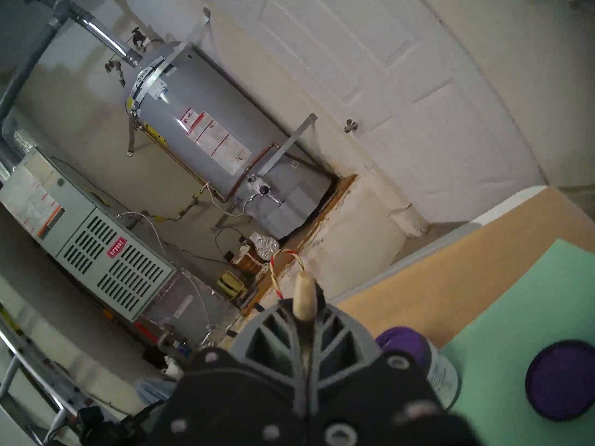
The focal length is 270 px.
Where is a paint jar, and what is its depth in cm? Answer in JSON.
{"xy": [443, 377], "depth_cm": 23.0}
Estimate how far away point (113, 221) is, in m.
1.247
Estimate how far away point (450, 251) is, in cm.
39.1
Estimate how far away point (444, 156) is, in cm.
122.0
